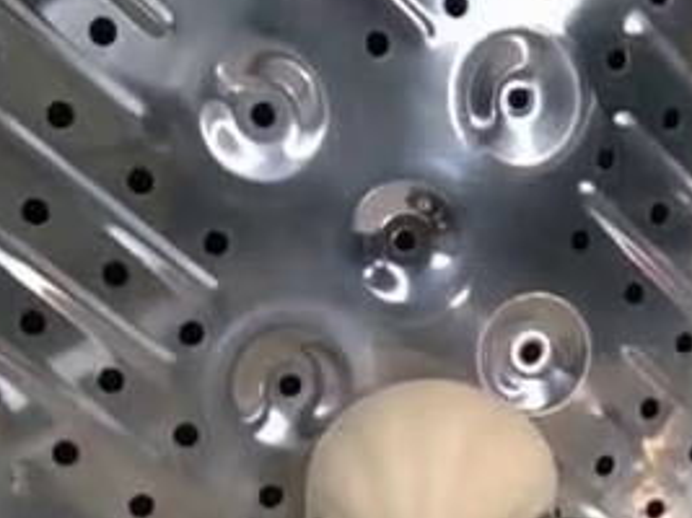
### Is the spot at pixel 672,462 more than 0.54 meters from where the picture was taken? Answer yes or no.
No.

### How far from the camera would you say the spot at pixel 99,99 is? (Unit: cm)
About 22.2 centimeters.

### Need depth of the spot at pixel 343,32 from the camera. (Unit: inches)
About 9.2 inches.

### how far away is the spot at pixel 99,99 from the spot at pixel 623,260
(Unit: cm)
About 15.4 centimeters.

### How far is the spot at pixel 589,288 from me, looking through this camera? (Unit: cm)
About 25.3 centimeters.

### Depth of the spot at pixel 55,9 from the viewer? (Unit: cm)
About 21.8 centimeters.

